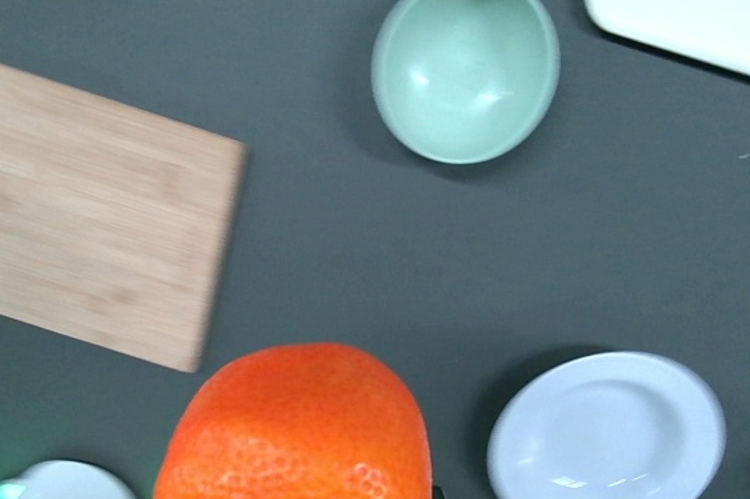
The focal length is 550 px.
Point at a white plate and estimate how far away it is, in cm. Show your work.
Pixel: (609, 443)
Opposite edges: (489, 476), (722, 418)
Apparent span = sqrt((722 - 489)^2 + (476 - 418)^2) = 240 px
Actual span ≈ 22.4 cm
Depth = focal length * actual span / apparent span = 550 * 22.4 / 240 = 51.3 cm
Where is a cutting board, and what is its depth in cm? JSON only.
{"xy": [66, 210], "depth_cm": 51.5}
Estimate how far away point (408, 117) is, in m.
0.442
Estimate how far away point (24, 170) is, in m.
0.505
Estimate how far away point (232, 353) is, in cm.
56.9
